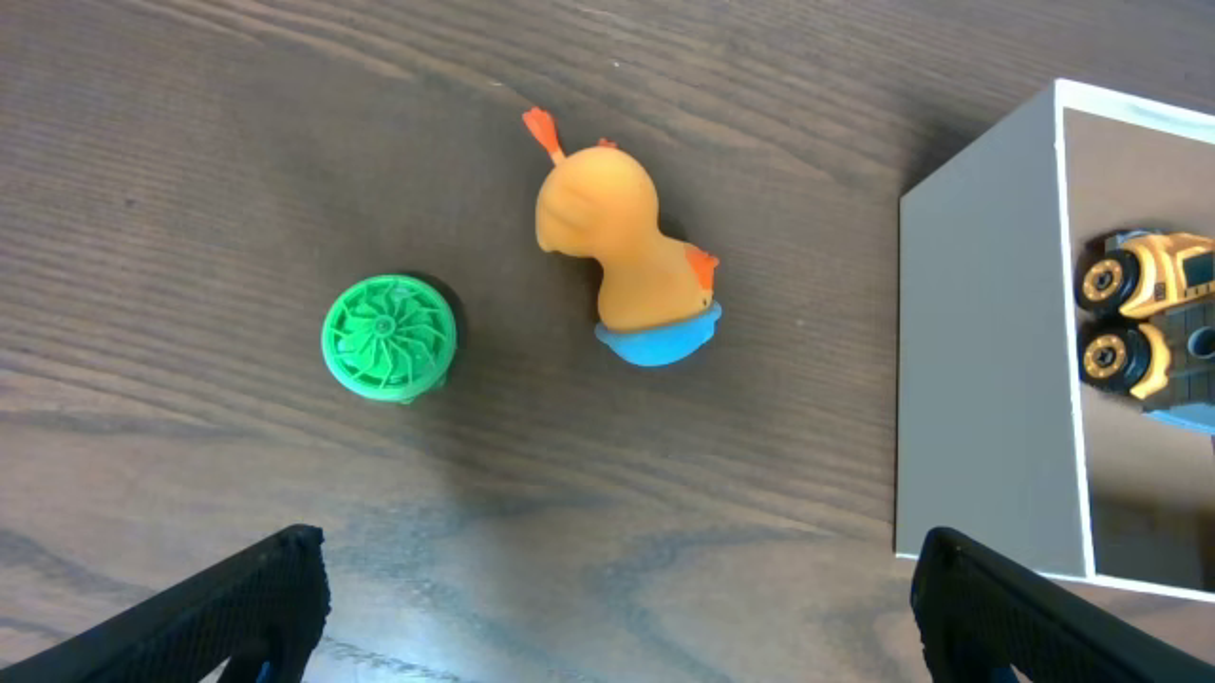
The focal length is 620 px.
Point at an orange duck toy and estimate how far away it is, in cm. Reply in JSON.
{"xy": [597, 205], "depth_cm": 25.0}
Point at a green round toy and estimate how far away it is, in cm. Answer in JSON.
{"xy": [390, 321], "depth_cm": 24.4}
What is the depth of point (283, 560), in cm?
8.5
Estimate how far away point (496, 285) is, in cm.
28.4
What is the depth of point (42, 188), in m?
0.261
